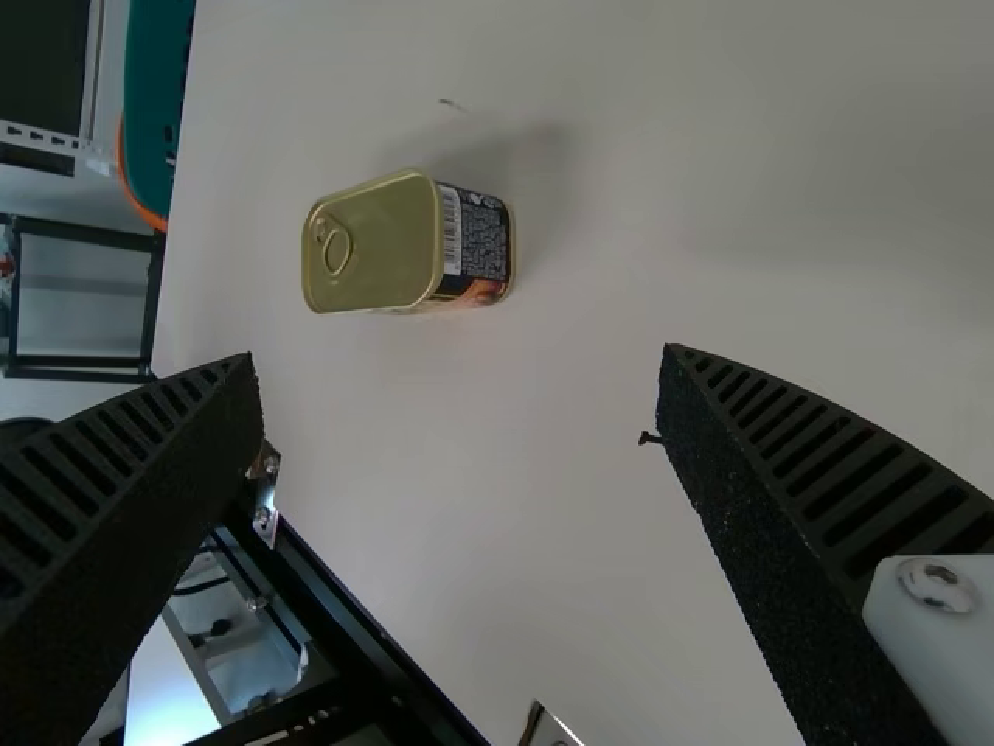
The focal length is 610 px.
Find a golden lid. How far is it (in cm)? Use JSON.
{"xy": [370, 240], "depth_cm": 27.3}
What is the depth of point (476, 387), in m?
0.295
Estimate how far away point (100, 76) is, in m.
1.093
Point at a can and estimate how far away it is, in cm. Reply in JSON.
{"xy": [406, 241], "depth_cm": 25.5}
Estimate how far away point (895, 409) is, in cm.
17.7
